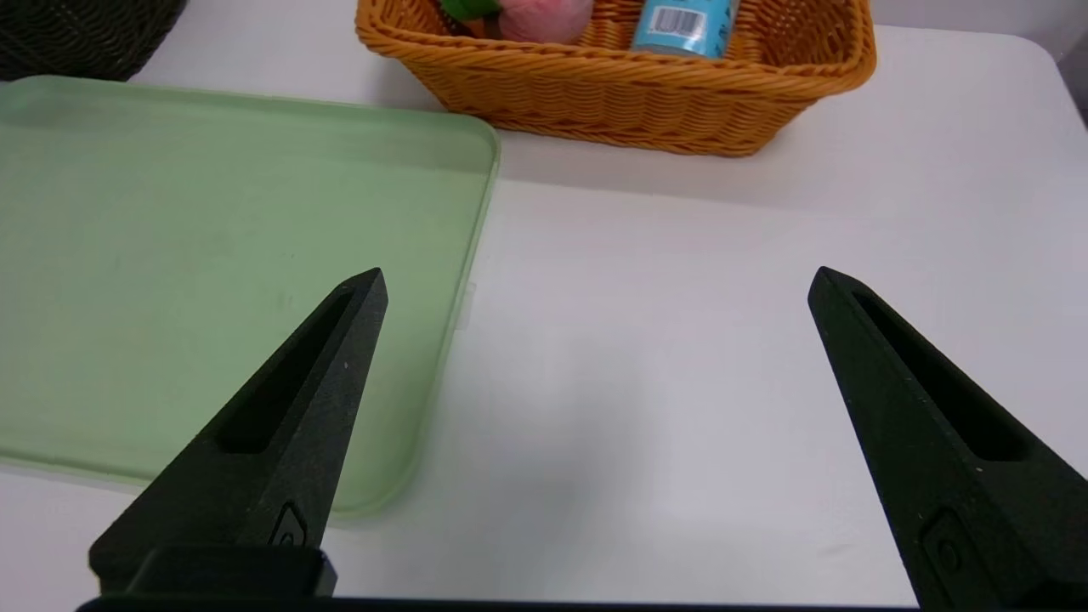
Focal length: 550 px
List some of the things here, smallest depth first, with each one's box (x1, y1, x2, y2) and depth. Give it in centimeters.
- green tray: [0, 76, 499, 516]; 34.3 cm
- brown wicker basket: [356, 0, 876, 156]; 38.5 cm

